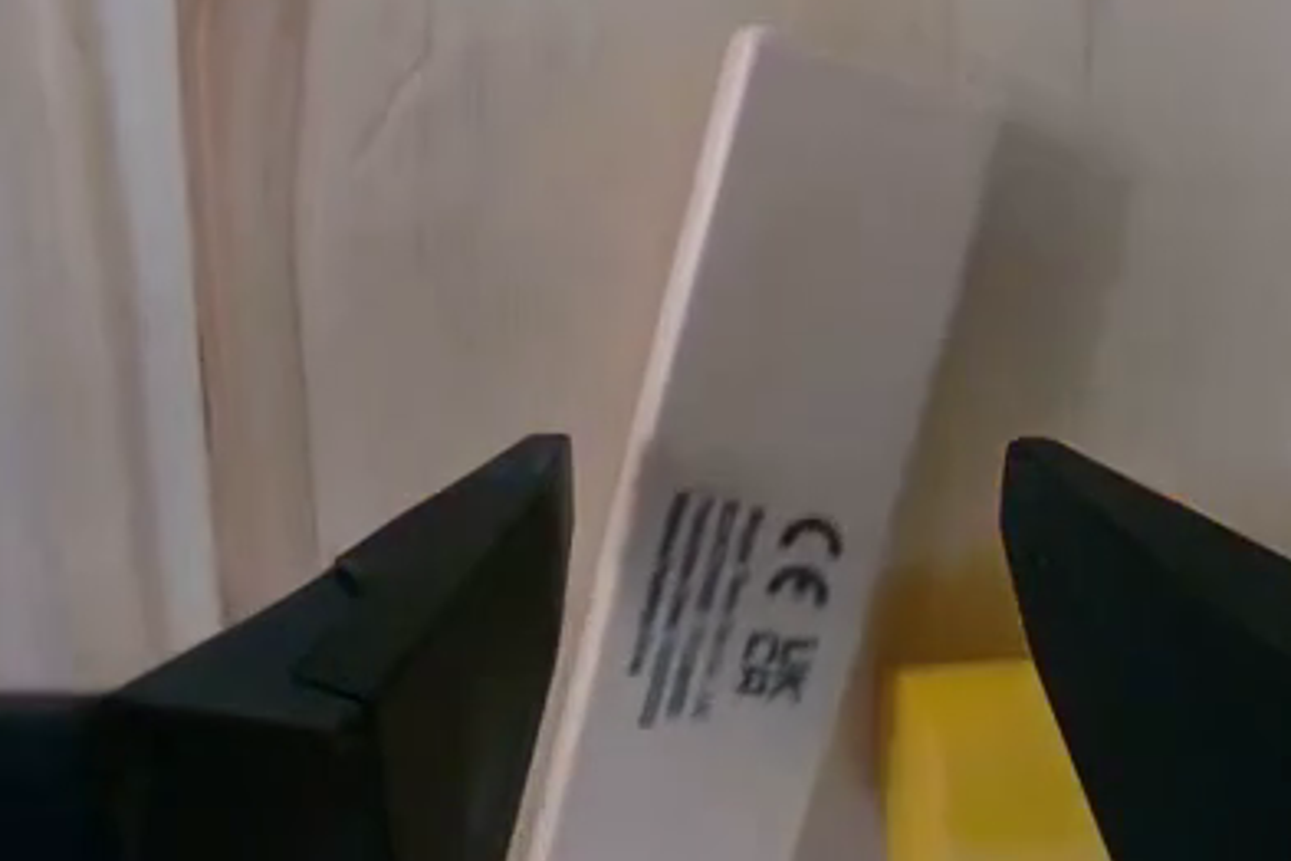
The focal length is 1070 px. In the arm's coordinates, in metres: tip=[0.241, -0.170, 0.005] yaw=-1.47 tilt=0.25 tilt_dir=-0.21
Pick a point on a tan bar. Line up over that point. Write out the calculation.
Tan bar: at (799, 524)
Going straight down, the gripper lands at: (797, 472)
Error right in the image ≈ 0.000 m
Error up in the image ≈ -0.006 m
Image right, in the arm's axes = (cos(yaw), sin(yaw)) = (cos(-1.47), sin(-1.47)) = (0.101, -0.995)
Image up, in the arm's axes = (-sin(yaw), cos(yaw)) = (0.995, 0.101)
Move = error right * image right + error up * image up = 0.000 * (0.101, -0.995) + (-0.006) * (0.995, 0.101) = (-0.006, -0.001) m
Goal = tip + move = (0.241, -0.170) + (-0.006, -0.001) = (0.235, -0.171) m
Length of the move = sqrt((-0.006)^2 + (-0.001)^2) = 0.006 m
Lined up before the move (within 0.02 m)? 0.006 < 0.02, so yes
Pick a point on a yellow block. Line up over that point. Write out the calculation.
Yellow block: at (996, 773)
Going straight down, the gripper lands at: (797, 472)
Error right in the image ≈ 0.020 m
Error up in the image ≈ -0.030 m
Image right, in the arm's axes = (cos(yaw), sin(yaw)) = (cos(-1.47), sin(-1.47)) = (0.101, -0.995)
Image up, in the arm's axes = (-sin(yaw), cos(yaw)) = (0.995, 0.101)
Move = error right * image right + error up * image up = 0.020 * (0.101, -0.995) + (-0.030) * (0.995, 0.101) = (-0.028, -0.023) m
Goal = tip + move = (0.241, -0.170) + (-0.028, -0.023) = (0.213, -0.193) m
Length of the move = sqrt((-0.028)^2 + (-0.023)^2) = 0.036 m
Lined up before the move (within 0.02 m)? 0.036 >= 0.02, so no
